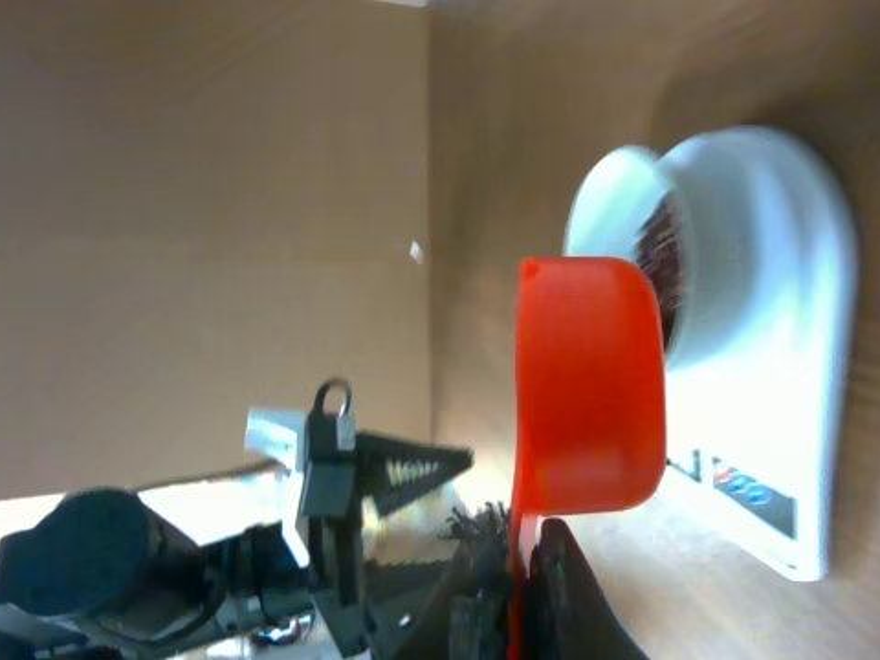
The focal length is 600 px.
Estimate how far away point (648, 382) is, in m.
0.098
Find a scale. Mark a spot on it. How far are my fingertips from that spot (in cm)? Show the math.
Where the fingertips would meet: at (528, 547), depth ≈ 9.5 cm
Scale: at (758, 349), depth ≈ 27.9 cm
Forward = object depth - fingertip depth = 27.9 - 9.5 = 18.4 cm
Right of the fingertips ≈ 10.7 cm
Down from the fingertips ≈ -2.5 cm
Total distance = √(forward² + right² + down²) = √(18.4² + 10.7² + (-2.5)²) = 21.4 cm
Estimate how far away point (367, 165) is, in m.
1.026
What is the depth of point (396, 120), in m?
1.027
